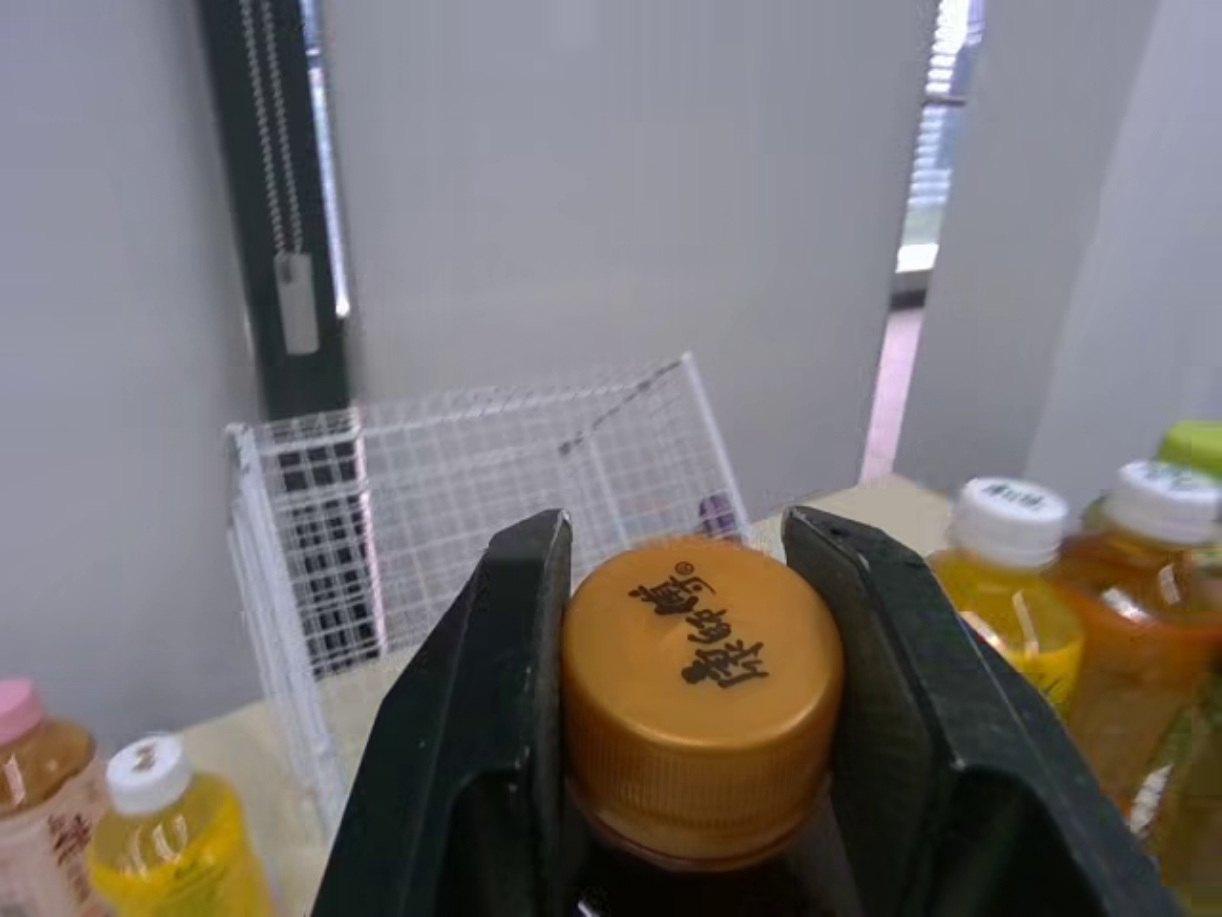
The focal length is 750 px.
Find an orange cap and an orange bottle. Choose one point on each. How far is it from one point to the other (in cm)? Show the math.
Orange cap: at (701, 663), depth: about 7.4 cm
Orange bottle: at (1148, 606), depth: about 24.5 cm
Gap in the image plane: about 17.0 cm
Depth gap = 24.5 - 7.4 = 17.1 cm
Straight-line distance = sqrt(gap in the image plane^2 + depth gap^2) = sqrt(17.0^2 + 17.1^2) = 24.1 cm
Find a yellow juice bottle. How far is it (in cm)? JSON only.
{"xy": [172, 854], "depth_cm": 30.9}
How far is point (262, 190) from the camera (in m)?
0.520
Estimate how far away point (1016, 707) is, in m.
0.060
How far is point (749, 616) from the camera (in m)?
0.080
